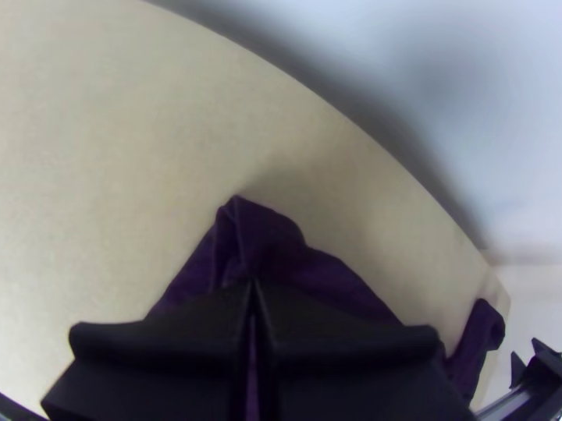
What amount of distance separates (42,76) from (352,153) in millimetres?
227

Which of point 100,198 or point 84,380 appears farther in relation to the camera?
point 100,198

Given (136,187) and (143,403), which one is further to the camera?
(136,187)

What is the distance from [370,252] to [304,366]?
0.18 metres

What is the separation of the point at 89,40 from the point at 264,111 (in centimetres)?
12.8

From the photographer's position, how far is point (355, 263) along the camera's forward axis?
196 mm

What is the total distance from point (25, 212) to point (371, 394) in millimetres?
155

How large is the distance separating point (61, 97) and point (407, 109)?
46.5 centimetres

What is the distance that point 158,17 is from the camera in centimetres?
13.6

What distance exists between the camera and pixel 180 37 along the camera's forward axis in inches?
5.67

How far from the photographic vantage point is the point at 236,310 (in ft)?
0.22

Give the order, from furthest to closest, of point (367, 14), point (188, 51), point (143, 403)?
1. point (367, 14)
2. point (188, 51)
3. point (143, 403)

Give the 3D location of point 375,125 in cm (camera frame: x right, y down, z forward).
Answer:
(18.2, -16.1, 47.2)

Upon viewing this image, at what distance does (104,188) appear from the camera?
11.4 cm

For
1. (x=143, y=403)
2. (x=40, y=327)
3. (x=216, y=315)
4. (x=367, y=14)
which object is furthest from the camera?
(x=367, y=14)

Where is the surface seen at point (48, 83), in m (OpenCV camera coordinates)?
(-0.130, -0.075, 0.098)

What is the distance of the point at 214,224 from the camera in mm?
143

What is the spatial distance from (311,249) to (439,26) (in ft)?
1.06

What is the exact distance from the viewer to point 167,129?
13.5cm

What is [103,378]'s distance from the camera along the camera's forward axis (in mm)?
31

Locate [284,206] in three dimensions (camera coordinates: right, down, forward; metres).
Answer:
(0.002, -0.003, 0.168)

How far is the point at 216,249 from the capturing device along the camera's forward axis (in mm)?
137

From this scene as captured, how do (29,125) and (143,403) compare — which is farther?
(29,125)
